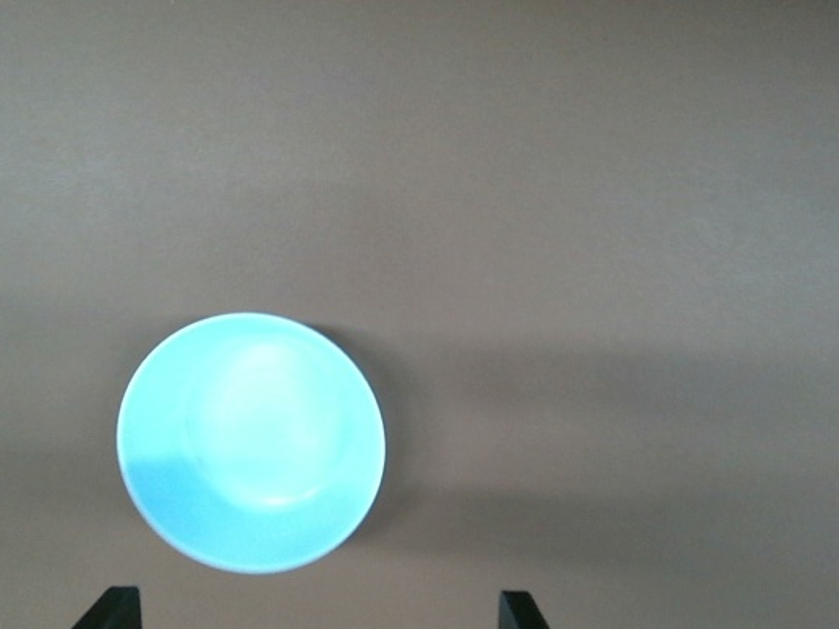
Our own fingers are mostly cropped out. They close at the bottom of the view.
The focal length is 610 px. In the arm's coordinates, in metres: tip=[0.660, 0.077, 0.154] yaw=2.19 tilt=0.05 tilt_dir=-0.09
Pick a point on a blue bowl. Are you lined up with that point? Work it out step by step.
Blue bowl: pixel (252, 440)
Spot straight below the gripper: (350, 460)
Gap right in the picture ~ -0.051 m
Gap up in the picture ~ 0.008 m
Picture right, in the arm's axes = (cos(yaw), sin(yaw)) = (cos(2.19), sin(2.19)) = (-0.580, 0.814)
Picture up, in the arm's axes = (-sin(yaw), cos(yaw)) = (-0.814, -0.580)
Move = gap right * picture right + gap up * picture up = -0.051 * (-0.580, 0.814) + 0.008 * (-0.814, -0.580) = (0.023, -0.046) m
New position = tip + move = (0.660, 0.077) + (0.023, -0.046) = (0.683, 0.031) m
Distance to move = sqrt(0.023**2 + (-0.046)**2) = 0.051 m
Lined up (within 0.02 m)? 0.051 >= 0.02, so no
